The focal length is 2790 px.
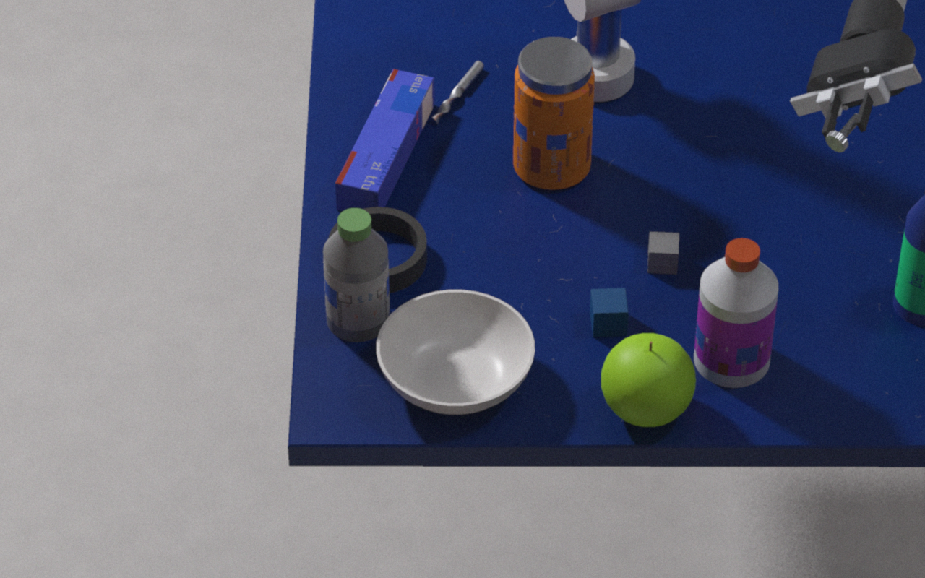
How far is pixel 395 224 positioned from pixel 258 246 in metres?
1.302

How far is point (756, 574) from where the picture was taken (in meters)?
3.534

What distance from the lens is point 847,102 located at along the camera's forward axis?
93.81 inches

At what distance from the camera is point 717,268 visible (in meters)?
2.473

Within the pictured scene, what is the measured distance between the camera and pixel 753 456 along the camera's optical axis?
2492 millimetres

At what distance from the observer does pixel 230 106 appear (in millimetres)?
4148

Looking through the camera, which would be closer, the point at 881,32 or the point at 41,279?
the point at 881,32

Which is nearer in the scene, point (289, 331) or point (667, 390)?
point (667, 390)

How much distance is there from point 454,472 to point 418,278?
1054 mm

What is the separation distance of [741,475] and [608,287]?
1.081 metres

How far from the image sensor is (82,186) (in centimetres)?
402.9

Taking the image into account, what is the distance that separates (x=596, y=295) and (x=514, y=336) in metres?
0.089

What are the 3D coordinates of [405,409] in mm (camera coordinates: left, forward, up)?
(51, 2514, -108)

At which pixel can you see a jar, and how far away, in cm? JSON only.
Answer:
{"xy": [553, 113], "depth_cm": 263.2}

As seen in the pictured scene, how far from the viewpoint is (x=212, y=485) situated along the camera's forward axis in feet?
11.929

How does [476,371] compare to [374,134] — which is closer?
[476,371]

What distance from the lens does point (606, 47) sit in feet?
9.075

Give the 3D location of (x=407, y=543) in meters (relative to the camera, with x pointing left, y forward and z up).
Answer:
(0.071, 3.569, -0.326)
